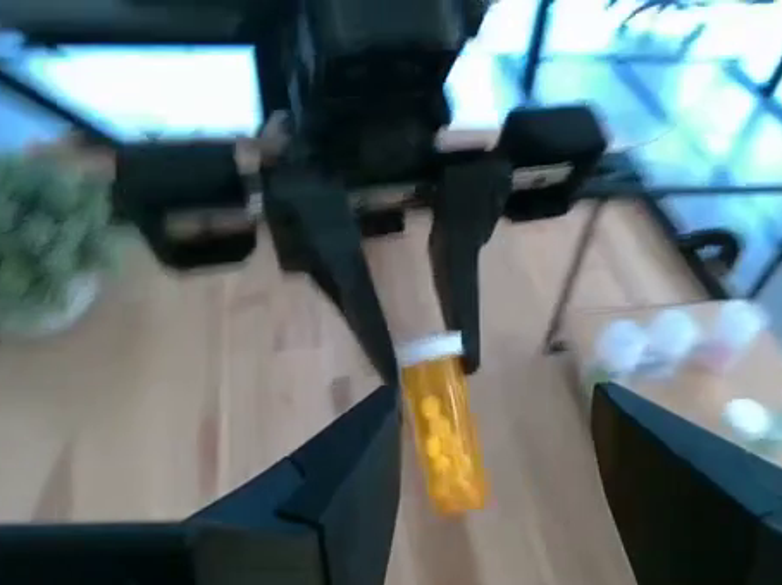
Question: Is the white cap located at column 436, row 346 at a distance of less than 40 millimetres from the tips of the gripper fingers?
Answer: No

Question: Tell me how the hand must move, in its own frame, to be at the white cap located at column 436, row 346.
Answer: 17 millimetres left, 29 millimetres down, 91 millimetres forward

